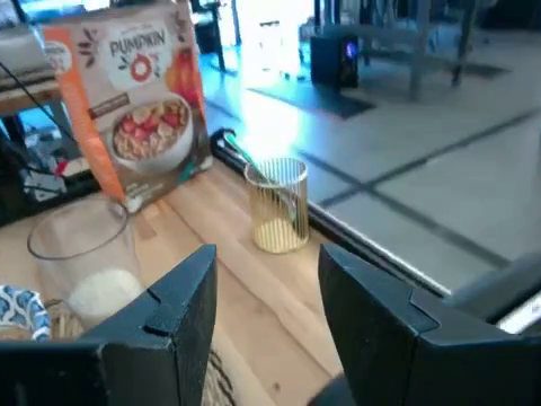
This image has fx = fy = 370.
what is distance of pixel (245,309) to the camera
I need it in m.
0.411
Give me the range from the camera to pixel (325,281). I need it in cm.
10.3
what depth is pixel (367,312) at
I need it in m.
0.077
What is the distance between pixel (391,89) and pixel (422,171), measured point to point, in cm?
156.6
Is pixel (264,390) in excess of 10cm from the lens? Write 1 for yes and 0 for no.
1
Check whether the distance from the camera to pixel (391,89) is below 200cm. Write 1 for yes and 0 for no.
0
